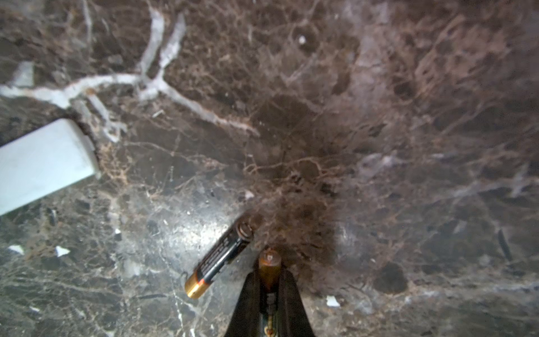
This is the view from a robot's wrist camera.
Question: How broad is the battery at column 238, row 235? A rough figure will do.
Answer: 1 centimetre

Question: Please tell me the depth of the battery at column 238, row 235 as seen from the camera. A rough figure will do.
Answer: 8 centimetres

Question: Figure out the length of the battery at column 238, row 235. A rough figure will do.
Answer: 5 centimetres

